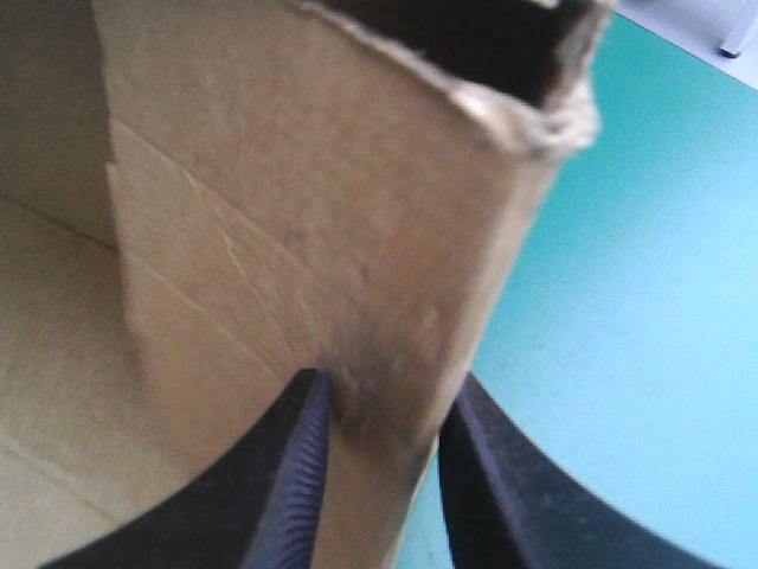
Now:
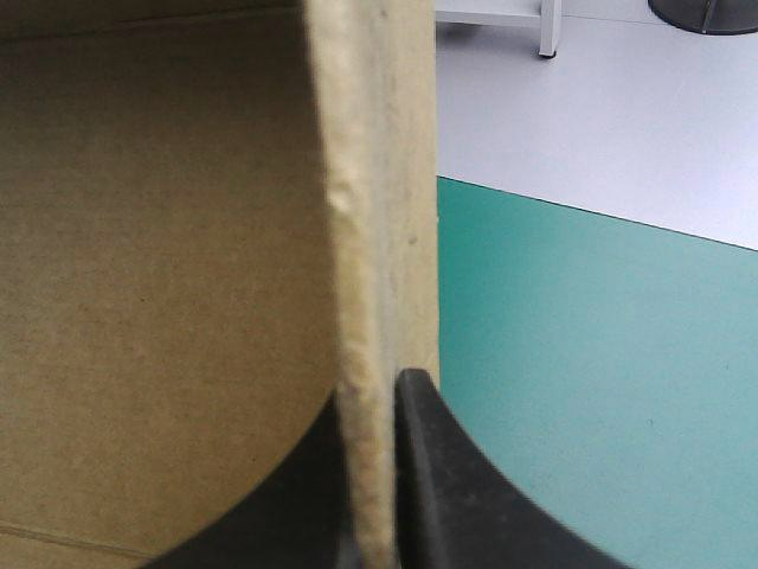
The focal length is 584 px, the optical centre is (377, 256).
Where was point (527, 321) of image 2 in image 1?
[679, 281]
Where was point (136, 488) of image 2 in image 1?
out of view
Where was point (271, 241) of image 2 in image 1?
out of view
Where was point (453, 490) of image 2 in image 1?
on the gripper
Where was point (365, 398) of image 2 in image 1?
moved
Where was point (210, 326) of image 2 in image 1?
out of view
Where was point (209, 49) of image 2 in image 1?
out of view
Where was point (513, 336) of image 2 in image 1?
[643, 294]
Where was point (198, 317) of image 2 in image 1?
out of view
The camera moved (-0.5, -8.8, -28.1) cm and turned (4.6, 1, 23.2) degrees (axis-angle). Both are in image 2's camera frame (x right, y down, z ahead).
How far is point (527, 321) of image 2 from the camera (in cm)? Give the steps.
In image 1: (679, 281)
Lens distortion: small
With the camera's turn undone = (679, 281) rotated by (-4.6, -1, -23.2) degrees = (661, 208)
Parallax in x = 661 - 527 = 134 px
Pixels from centre = 661 - 377 = 284 px
Depth = (focal length * move right - pixels from centre * move ahead) / parallax = (584 * (-0.5) - 284 * (-28.1)) / 134 = (-292 - (-7980.4)) / 134 = 7688.4 / 134 = 57.4 cm
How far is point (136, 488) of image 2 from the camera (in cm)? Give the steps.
In image 1: out of view, so can't triangulate
Depth by eye ~ 21.0 cm
